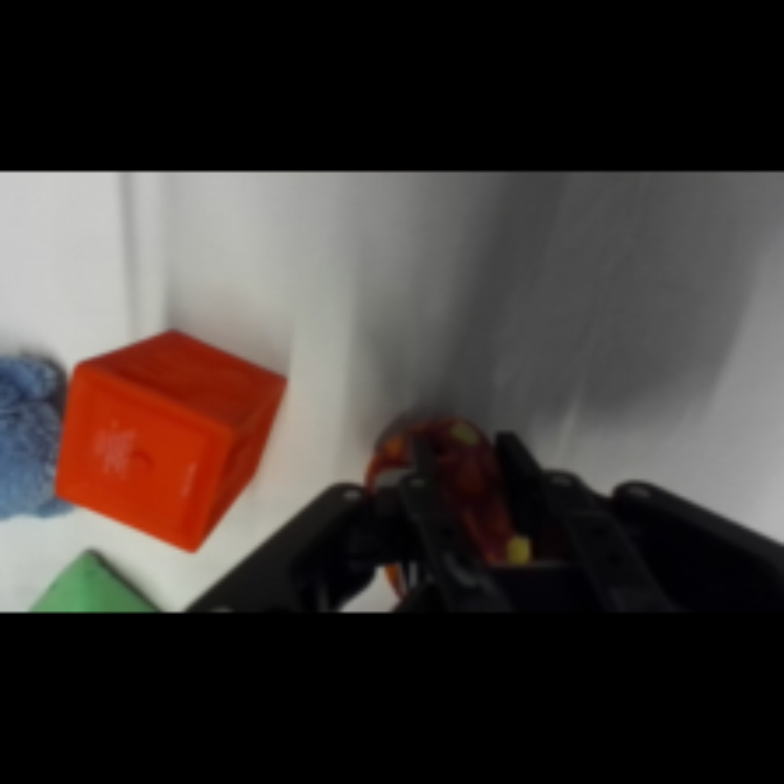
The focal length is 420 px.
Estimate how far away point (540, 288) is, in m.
0.156
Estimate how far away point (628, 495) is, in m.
0.108
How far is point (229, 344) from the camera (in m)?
0.178
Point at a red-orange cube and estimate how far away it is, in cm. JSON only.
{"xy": [166, 439], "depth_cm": 13.9}
